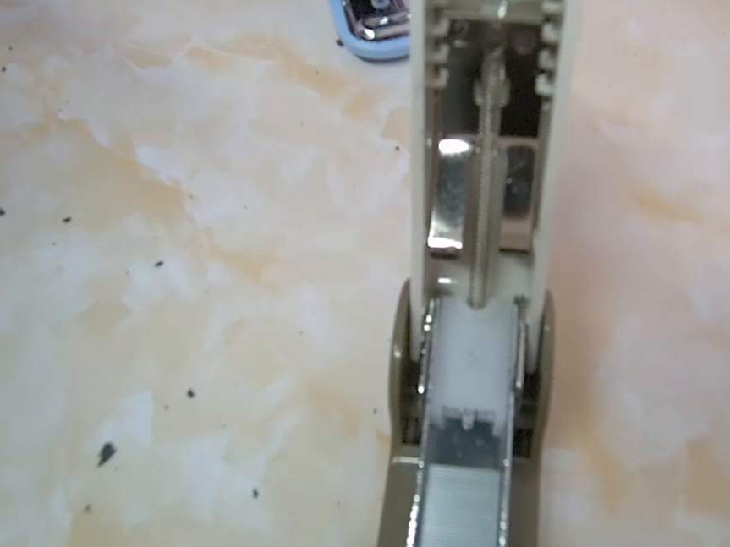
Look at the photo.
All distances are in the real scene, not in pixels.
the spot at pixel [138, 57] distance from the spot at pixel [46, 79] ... 25 millimeters
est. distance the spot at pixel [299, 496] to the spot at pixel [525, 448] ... 44 millimeters
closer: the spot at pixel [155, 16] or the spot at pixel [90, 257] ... the spot at pixel [90, 257]
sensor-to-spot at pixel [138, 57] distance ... 174 millimeters
